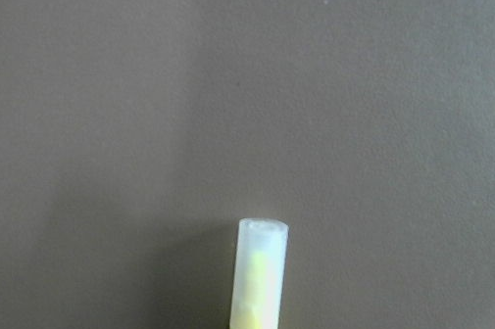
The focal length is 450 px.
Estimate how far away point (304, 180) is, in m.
0.149
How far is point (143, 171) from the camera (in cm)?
14.8
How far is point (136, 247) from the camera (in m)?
0.150
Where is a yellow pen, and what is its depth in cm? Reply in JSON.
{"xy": [262, 241], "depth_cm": 14.1}
